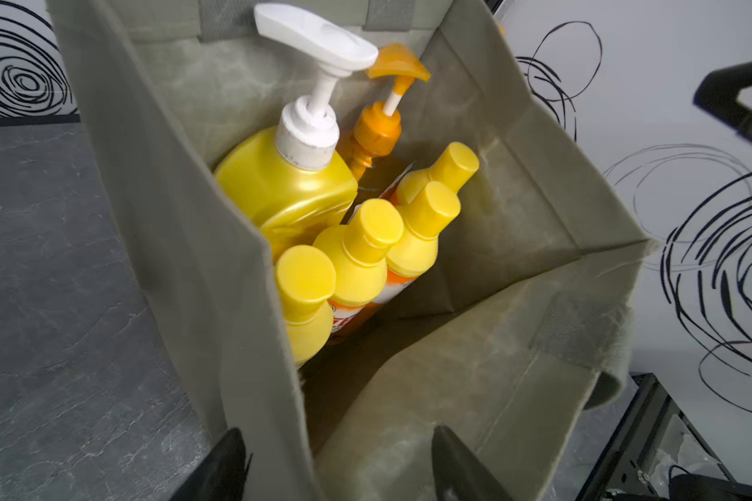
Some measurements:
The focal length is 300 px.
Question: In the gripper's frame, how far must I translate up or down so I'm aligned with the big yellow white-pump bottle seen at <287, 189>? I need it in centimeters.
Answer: 4.3 cm up

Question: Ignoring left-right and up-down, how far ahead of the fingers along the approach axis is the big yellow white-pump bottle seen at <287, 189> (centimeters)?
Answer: around 12.3 cm

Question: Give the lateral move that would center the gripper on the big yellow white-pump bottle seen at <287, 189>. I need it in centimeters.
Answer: 3.1 cm to the left

